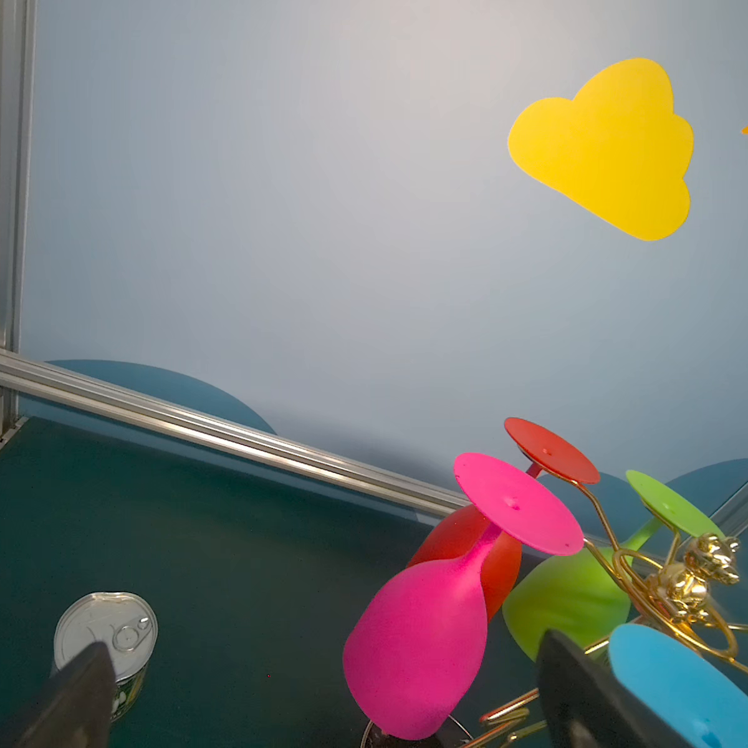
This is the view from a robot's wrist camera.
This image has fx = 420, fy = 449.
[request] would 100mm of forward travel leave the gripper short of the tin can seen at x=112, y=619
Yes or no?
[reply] Yes.
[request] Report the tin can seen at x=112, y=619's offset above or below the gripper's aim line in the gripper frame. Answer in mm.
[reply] Down 193mm.
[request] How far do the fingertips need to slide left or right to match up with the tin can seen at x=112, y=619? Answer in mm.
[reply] Left 160mm.
